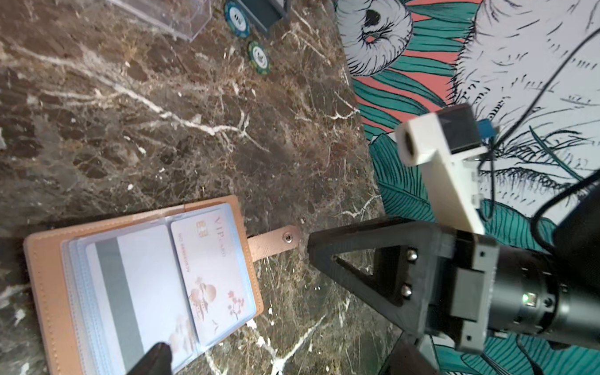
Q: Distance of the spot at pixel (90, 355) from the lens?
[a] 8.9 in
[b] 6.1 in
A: [b] 6.1 in
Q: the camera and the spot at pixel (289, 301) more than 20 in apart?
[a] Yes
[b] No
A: [b] No
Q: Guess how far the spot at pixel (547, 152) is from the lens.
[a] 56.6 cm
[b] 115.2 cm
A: [a] 56.6 cm
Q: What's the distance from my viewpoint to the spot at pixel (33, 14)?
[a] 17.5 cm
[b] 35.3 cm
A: [a] 17.5 cm
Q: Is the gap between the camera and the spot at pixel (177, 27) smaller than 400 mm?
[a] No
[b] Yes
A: [b] Yes
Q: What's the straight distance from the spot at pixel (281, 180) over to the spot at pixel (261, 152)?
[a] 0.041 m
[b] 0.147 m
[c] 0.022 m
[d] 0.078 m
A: [a] 0.041 m
